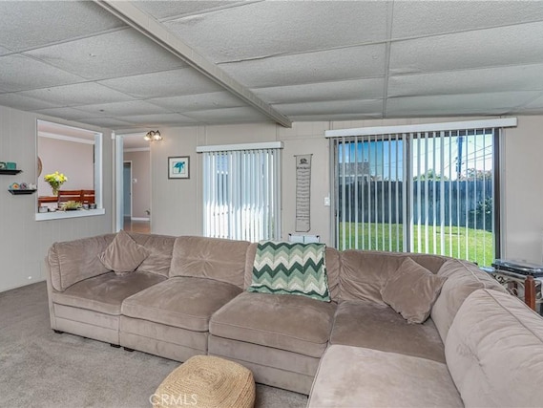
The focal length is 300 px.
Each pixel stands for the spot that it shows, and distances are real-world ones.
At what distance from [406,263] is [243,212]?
298cm

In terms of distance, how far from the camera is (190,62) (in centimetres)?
227

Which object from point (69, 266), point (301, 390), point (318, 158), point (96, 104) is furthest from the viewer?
point (318, 158)

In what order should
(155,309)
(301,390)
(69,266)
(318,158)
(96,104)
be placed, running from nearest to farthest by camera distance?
(301,390), (155,309), (69,266), (96,104), (318,158)

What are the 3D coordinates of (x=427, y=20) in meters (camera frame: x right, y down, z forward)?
(0.93, -1.09, 1.83)

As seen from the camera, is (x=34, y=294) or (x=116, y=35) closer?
(x=116, y=35)

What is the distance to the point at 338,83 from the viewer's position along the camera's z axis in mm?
2905

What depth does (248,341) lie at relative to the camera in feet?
6.69

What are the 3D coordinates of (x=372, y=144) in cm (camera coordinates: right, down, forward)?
(141, -83, 426)

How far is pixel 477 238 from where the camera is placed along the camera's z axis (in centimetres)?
391

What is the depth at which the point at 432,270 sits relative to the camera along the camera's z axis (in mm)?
2384

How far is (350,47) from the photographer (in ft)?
7.16

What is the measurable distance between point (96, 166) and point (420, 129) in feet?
17.2

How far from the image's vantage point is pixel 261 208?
4.81 meters

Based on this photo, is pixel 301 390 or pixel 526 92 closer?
pixel 301 390

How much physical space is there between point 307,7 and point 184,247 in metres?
2.36

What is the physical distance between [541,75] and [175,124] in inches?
181

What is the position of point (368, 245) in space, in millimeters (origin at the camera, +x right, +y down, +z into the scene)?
(1359, 575, 4271)

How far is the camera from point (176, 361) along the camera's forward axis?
2.35 m

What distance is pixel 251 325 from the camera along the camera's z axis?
2042 mm

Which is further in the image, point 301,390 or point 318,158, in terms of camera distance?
point 318,158

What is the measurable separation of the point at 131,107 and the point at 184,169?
1.57m

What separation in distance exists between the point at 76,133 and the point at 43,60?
5971mm
